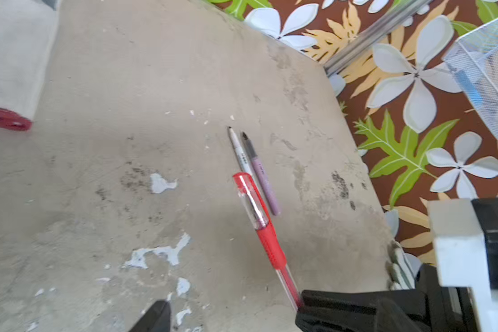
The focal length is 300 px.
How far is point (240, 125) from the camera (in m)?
0.456
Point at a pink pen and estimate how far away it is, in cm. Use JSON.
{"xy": [253, 155], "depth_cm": 43.5}
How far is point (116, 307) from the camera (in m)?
0.239
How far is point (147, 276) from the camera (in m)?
0.267
